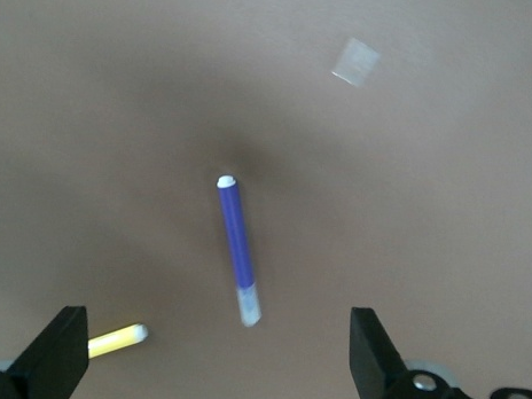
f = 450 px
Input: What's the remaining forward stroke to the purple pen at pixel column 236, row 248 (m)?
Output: 0.198 m
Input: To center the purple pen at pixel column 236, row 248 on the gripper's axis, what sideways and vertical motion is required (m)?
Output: 0.001 m right, then 0.036 m down
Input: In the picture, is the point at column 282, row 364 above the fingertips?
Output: no
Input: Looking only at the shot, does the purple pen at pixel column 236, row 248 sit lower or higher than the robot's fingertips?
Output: higher
